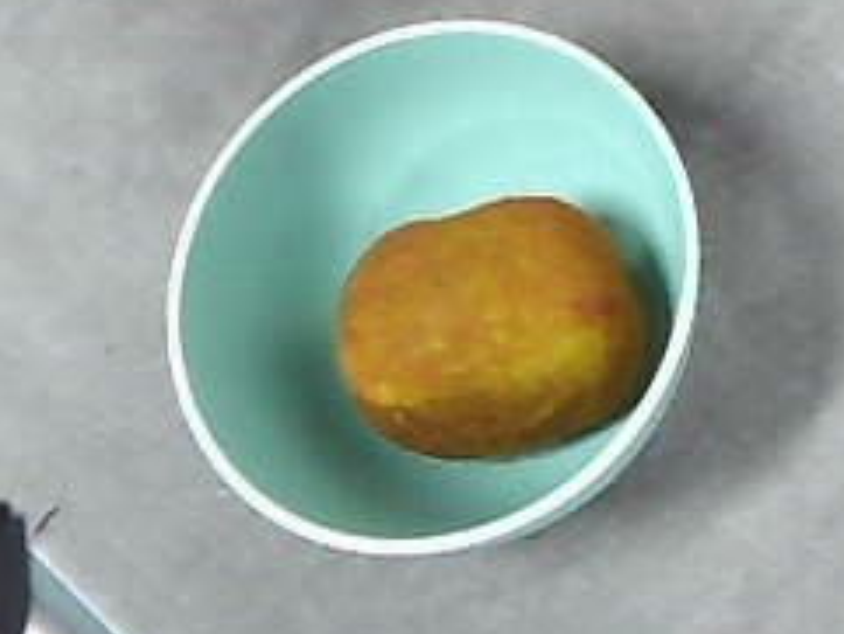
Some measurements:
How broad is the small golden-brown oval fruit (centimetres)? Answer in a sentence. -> The small golden-brown oval fruit is roughly 6.8 cm across.
